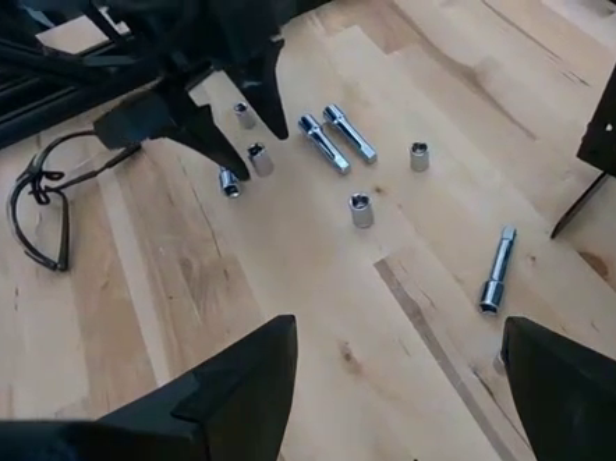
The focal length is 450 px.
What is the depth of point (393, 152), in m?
0.395
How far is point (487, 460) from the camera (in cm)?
26.8
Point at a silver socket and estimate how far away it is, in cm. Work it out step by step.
Location: (259, 158)
Edge pixels: (253, 143), (267, 174)
Apparent size = √((267 - 253)² + (174 - 143)²) = 34 px
Actual size ≈ 2.9 cm
Depth = focal length · actual size / apparent size = 450 · 2.9 / 34 = 38.4 cm
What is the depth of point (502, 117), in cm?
39.9
